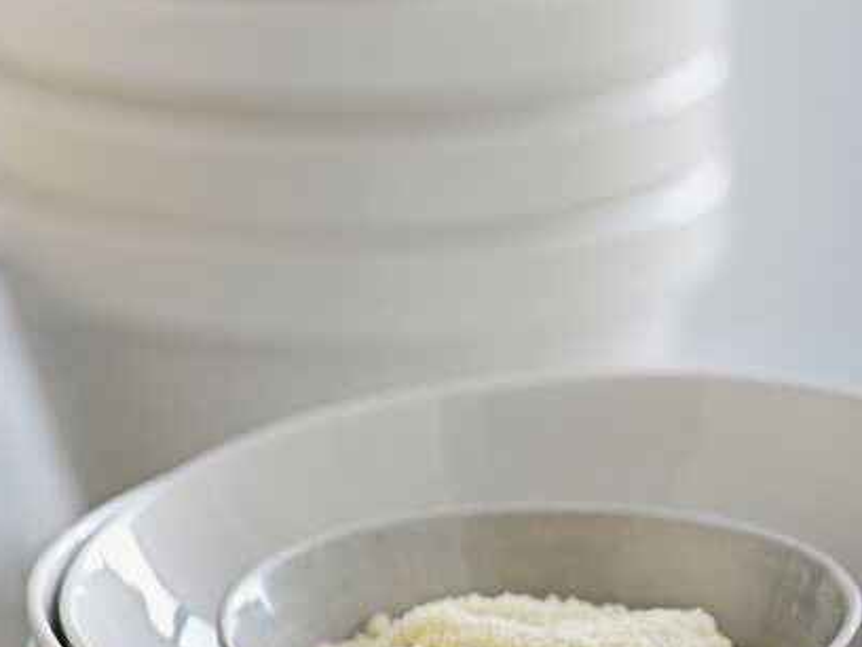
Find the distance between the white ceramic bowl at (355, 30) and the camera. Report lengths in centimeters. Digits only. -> 90.0
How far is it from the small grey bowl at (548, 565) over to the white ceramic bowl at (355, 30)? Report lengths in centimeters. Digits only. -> 19.2
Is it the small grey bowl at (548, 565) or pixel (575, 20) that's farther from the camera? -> pixel (575, 20)
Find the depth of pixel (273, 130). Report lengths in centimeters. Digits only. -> 91.1
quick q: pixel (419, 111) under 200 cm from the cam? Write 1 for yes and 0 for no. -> 1
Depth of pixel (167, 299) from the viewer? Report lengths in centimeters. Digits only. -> 92.2
